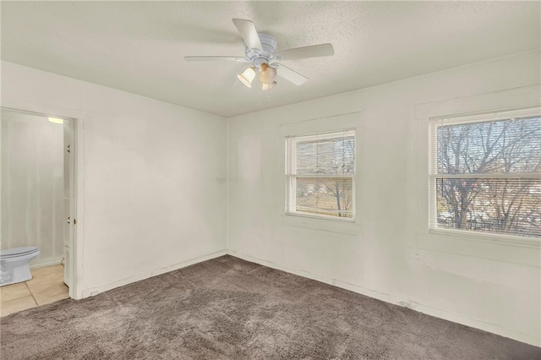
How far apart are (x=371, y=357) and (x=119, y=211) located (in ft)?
10.4

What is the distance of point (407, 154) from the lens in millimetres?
2781

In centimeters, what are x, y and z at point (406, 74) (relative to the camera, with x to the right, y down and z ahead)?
(143, -111, 268)

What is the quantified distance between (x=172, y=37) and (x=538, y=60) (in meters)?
3.02

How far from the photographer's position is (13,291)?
3.13 m

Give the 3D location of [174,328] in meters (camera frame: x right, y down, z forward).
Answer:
(-0.89, 1.38, 2.37)

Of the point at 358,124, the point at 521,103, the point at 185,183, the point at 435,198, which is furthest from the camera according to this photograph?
the point at 185,183

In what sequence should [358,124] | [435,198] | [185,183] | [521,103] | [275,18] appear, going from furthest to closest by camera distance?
[185,183] > [358,124] > [435,198] > [521,103] > [275,18]

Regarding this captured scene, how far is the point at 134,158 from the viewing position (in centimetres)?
341

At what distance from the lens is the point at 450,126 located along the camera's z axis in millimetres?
2596

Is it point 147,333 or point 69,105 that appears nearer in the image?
point 147,333

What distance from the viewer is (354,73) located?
265cm

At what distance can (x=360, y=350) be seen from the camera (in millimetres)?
2094

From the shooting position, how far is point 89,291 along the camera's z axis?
9.73ft

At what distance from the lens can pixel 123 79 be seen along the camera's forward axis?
2.86m

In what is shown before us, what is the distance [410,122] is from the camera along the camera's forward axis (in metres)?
2.77

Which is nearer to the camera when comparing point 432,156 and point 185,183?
point 432,156

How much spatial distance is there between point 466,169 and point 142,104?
3.90 meters

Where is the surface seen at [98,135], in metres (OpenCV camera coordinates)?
(-2.07, -0.53, 3.07)

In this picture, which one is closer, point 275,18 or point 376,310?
point 275,18

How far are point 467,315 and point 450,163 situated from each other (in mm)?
1475

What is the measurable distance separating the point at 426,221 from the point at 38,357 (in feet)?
11.9

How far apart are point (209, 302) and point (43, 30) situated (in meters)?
2.85
